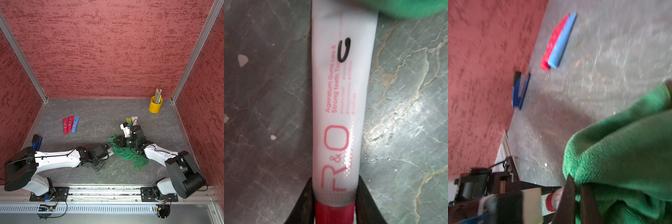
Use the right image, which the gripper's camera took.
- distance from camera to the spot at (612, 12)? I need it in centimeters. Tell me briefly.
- Roughly 23.6 cm.
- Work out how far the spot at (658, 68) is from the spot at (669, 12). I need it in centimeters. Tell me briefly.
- roughly 7.5 cm
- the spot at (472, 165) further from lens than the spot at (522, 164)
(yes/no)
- Yes
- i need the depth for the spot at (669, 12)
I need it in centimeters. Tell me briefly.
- Estimated at 14.7 cm.
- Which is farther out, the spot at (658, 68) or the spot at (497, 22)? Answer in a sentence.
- The more distant is the spot at (497, 22).
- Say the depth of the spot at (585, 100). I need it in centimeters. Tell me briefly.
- Looks like 25.3 cm.
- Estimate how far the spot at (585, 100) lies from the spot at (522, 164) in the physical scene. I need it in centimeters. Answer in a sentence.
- That's roughly 32.3 cm.
